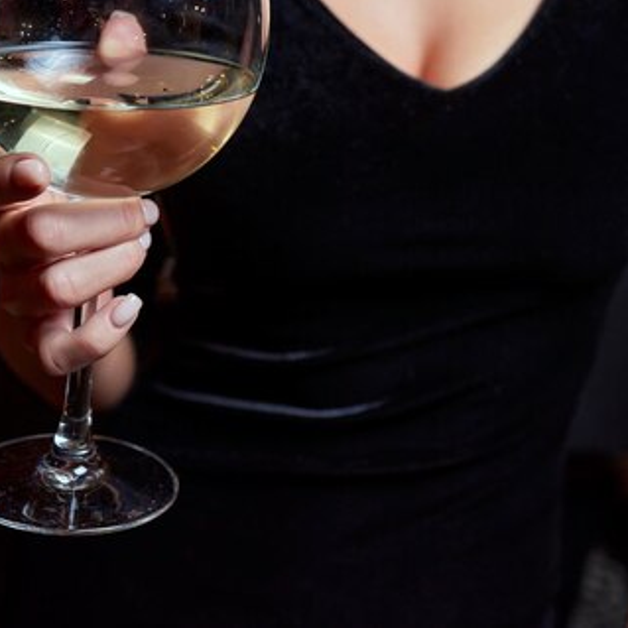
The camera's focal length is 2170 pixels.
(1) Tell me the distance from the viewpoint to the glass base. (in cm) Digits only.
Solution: 71.0
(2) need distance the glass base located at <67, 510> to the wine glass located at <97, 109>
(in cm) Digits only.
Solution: 14.1
